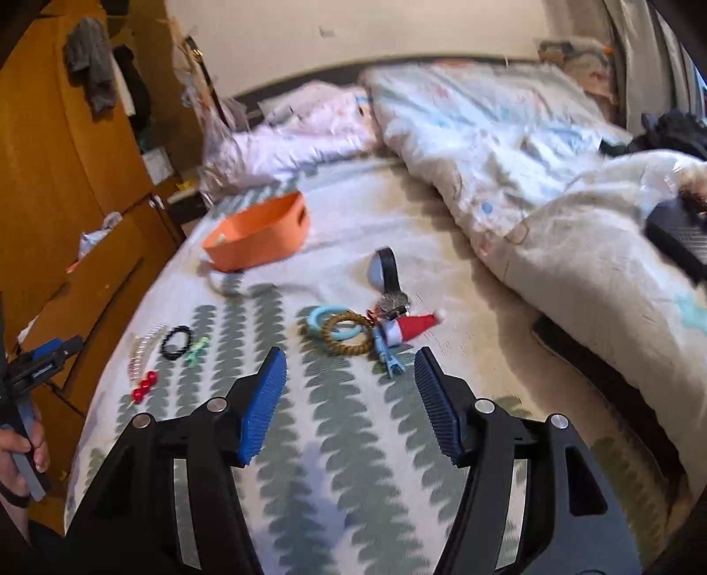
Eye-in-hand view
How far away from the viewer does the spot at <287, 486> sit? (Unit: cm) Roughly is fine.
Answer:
About 17 cm
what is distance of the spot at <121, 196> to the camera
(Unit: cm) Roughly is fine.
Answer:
About 102 cm
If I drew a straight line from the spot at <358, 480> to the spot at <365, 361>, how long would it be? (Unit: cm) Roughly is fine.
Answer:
About 11 cm
